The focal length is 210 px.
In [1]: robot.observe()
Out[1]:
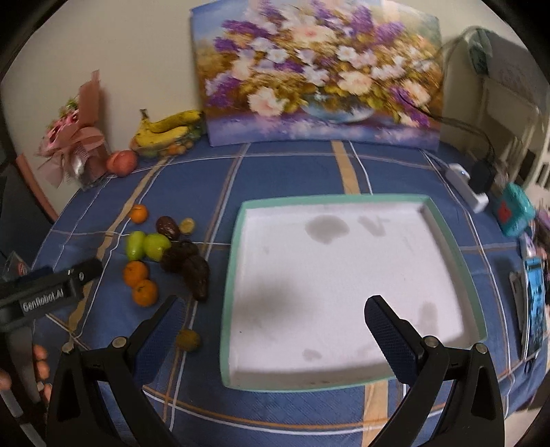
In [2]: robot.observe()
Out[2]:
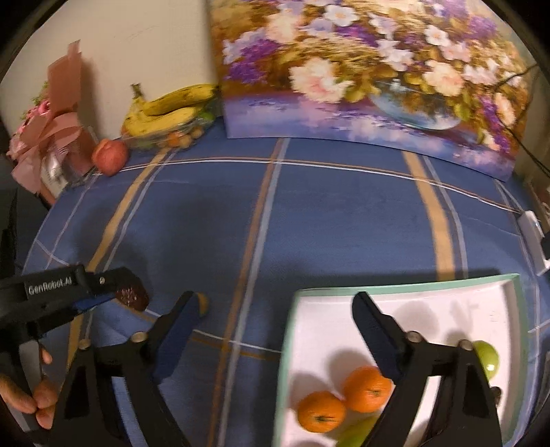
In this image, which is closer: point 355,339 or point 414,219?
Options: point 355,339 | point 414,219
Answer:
point 355,339
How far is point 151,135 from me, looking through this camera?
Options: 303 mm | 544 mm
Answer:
303 mm
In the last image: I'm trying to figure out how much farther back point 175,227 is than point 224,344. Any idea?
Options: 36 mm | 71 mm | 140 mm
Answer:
71 mm
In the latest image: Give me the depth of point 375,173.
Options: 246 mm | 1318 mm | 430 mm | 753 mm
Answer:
246 mm
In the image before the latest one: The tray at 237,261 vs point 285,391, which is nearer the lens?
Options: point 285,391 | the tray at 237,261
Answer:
point 285,391
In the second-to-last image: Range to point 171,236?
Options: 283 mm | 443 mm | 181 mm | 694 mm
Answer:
283 mm
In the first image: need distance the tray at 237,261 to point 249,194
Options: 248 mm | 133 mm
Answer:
133 mm
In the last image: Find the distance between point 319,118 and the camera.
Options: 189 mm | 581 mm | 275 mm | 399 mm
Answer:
275 mm
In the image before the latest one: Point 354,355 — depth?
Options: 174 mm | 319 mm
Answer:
174 mm
